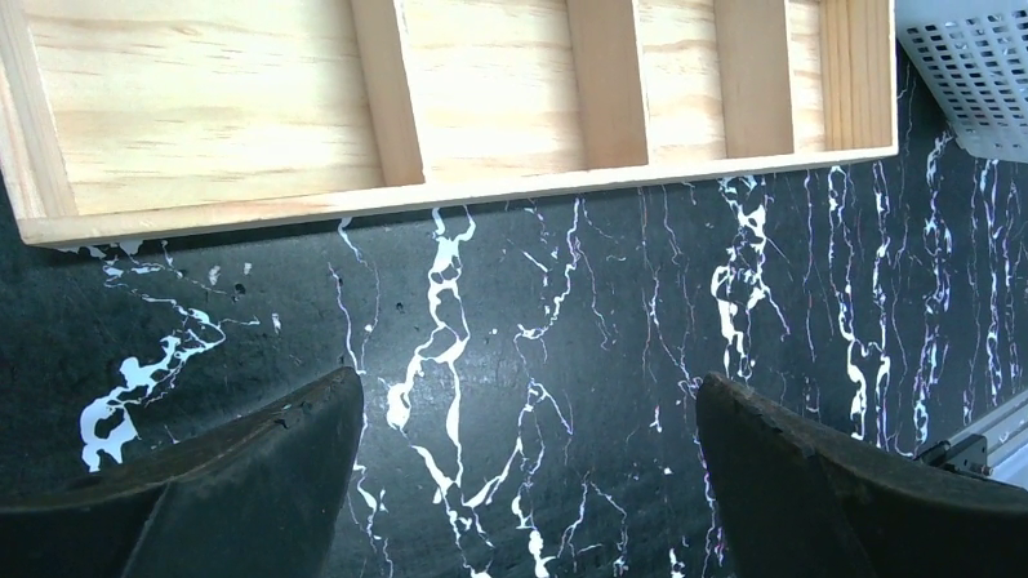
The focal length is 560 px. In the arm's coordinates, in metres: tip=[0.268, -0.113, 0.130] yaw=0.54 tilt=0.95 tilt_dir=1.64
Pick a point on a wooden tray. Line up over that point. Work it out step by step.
Wooden tray: at (210, 115)
Spot straight below the gripper: (390, 341)
Error right in the image ~ -0.068 m
Error up in the image ~ 0.087 m
Image right, in the arm's axes = (cos(yaw), sin(yaw)) = (cos(0.54), sin(0.54)) = (0.858, 0.514)
Image up, in the arm's axes = (-sin(yaw), cos(yaw)) = (-0.514, 0.858)
Move = error right * image right + error up * image up = -0.068 * (0.858, 0.514) + 0.087 * (-0.514, 0.858) = (-0.103, 0.040) m
Target = tip + move = (0.268, -0.113) + (-0.103, 0.040) = (0.165, -0.073) m
Distance to move = sqrt((-0.103)**2 + 0.040**2) = 0.110 m
Lined up before moving (within 0.02 m)? 0.110 >= 0.02, so no
